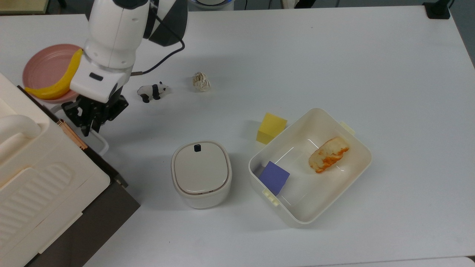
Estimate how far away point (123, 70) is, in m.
0.585
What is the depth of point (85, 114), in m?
0.686
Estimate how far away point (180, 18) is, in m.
0.616
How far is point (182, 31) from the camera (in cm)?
63.7
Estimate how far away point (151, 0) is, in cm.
59.2
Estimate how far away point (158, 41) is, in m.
0.648
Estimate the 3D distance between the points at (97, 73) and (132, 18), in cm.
12.7
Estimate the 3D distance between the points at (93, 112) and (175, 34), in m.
0.230
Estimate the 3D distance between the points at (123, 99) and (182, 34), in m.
0.199
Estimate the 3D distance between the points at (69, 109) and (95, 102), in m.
0.057
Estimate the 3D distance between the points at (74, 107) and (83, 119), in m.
0.055
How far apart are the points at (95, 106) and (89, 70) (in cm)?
11.8
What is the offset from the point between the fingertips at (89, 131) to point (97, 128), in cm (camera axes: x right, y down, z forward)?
2.0, -0.7, -1.1
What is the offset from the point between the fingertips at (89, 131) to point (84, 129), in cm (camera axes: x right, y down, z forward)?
0.1, -0.5, -2.8
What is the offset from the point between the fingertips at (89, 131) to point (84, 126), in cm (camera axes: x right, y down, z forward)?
0.5, -1.1, -3.7
